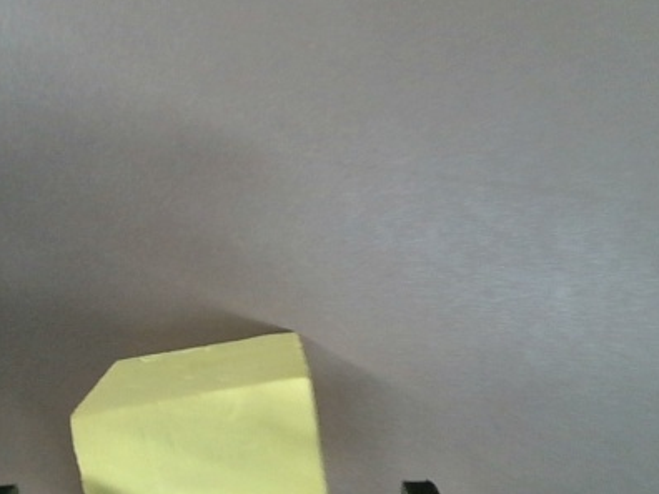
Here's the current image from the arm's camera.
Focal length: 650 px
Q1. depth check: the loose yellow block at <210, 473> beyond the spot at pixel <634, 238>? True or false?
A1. False.

